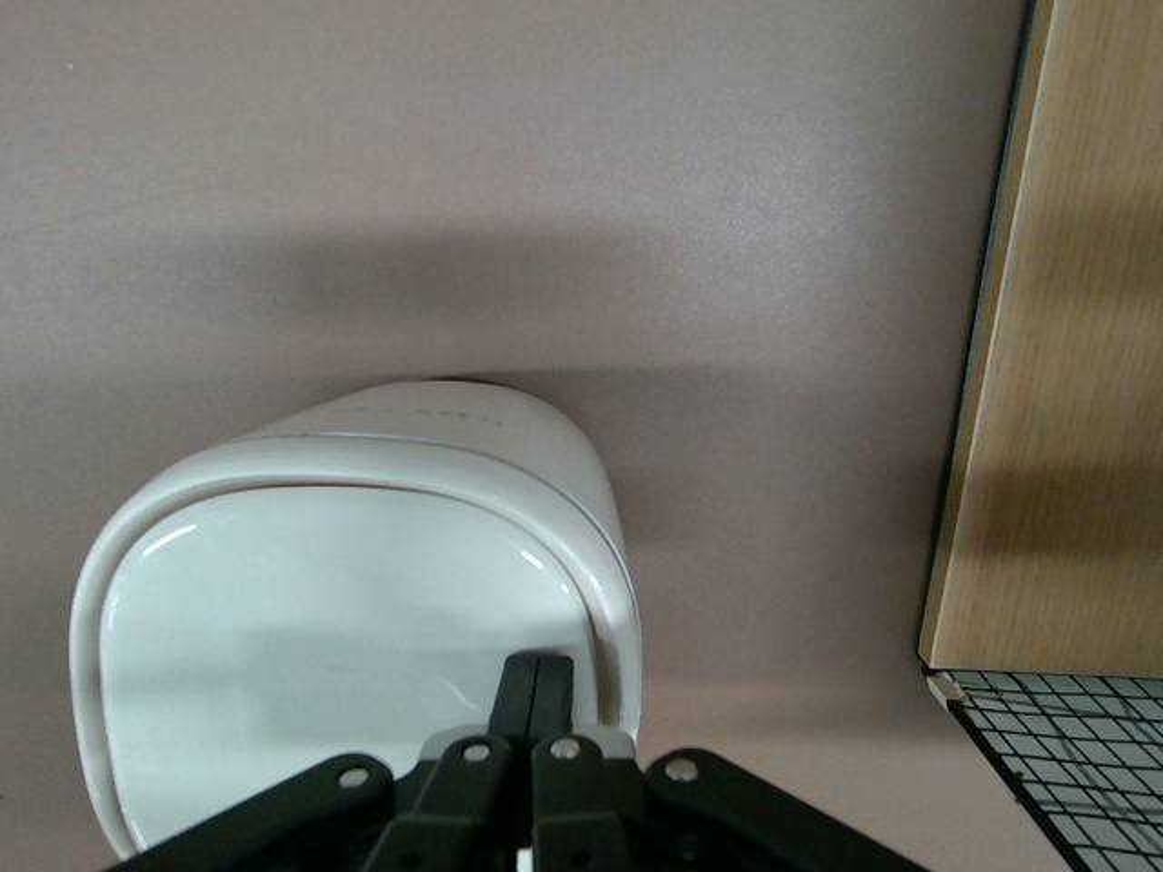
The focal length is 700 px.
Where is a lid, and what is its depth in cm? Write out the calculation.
Pixel: (300, 618)
Edge pixels: (75, 674), (607, 546)
Size in pixels = √((607 − 75)² + (674 − 546)²) = 547 px
Physical size ≈ 12.4 cm
Depth = focal length × physical size / size in pixels = 700 × 12.4 / 547 = 15.9 cm
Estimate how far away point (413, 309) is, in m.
0.27
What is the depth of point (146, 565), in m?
0.15
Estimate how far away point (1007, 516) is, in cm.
26.9
